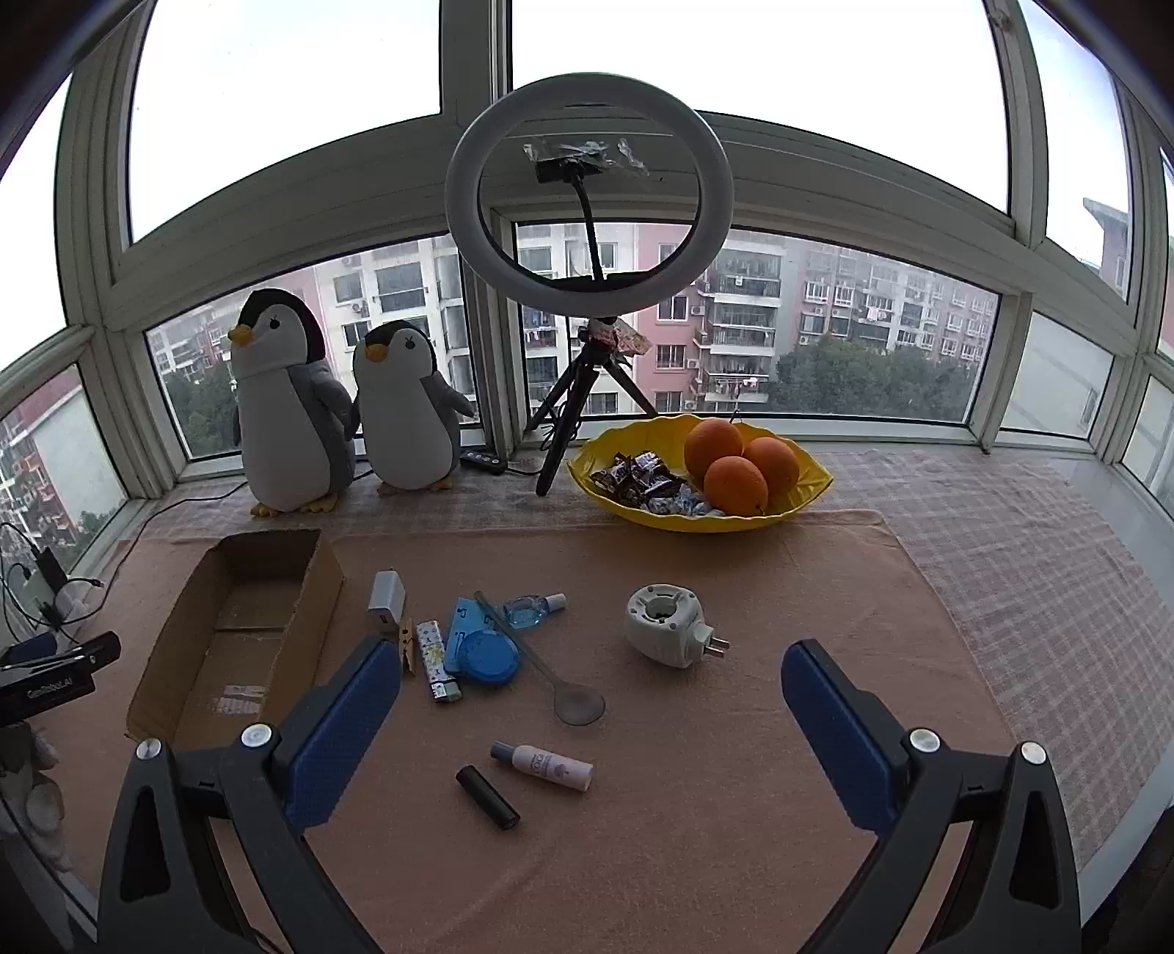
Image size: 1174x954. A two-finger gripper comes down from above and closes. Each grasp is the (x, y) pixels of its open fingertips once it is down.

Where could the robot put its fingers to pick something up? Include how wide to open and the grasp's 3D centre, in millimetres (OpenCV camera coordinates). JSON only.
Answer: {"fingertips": [[553, 734], [597, 681]], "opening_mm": 57, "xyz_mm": [-10, 150, 321]}

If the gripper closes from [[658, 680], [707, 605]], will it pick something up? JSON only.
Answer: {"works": true}

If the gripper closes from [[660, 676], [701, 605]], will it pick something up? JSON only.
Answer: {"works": true}

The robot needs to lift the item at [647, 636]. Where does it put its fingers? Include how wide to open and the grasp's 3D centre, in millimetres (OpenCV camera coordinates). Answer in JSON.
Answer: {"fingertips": [[613, 637], [707, 614]], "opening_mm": 82, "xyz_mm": [59, 95, 360]}

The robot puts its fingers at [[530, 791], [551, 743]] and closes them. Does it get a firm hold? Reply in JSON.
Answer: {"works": true}

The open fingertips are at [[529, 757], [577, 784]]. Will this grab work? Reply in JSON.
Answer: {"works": false, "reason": "too_narrow"}

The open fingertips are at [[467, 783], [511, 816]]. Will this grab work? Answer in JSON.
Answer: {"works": false, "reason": "too_narrow"}

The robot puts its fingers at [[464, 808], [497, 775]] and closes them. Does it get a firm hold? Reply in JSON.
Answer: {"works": true}

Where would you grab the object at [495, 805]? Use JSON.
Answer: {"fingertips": [[467, 815], [510, 784]]}

